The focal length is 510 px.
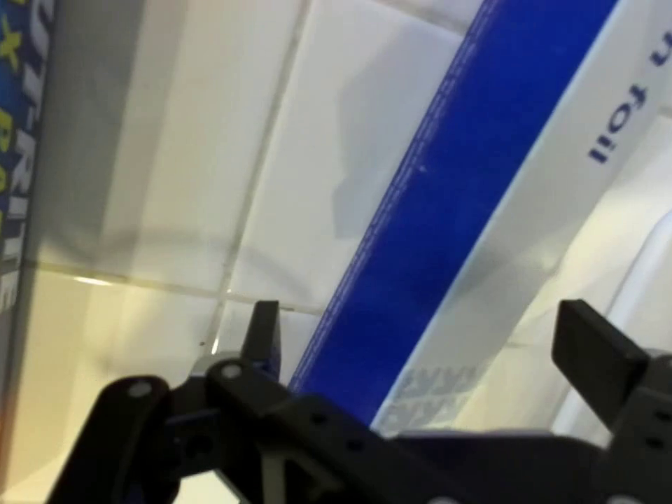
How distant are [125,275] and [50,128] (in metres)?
0.053

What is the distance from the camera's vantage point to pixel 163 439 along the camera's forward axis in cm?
10.6

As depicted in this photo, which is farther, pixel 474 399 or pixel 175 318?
pixel 474 399

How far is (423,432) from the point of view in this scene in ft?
0.330

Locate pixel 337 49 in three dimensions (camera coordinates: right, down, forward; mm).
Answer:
(0, -63, 161)

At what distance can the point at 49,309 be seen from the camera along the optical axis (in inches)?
6.89

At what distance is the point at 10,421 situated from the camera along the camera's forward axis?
0.626 ft

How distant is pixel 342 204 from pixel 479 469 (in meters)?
0.114

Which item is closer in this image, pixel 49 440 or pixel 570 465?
pixel 570 465

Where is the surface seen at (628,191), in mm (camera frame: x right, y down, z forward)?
(120, -25, 215)

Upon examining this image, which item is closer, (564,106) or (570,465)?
(570,465)

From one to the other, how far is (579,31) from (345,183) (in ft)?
0.272

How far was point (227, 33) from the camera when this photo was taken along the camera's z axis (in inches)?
5.93

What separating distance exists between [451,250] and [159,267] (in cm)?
9.9

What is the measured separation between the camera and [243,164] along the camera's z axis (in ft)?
0.555

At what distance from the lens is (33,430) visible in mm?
195

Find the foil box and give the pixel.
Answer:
(446, 223)

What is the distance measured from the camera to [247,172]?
0.171m
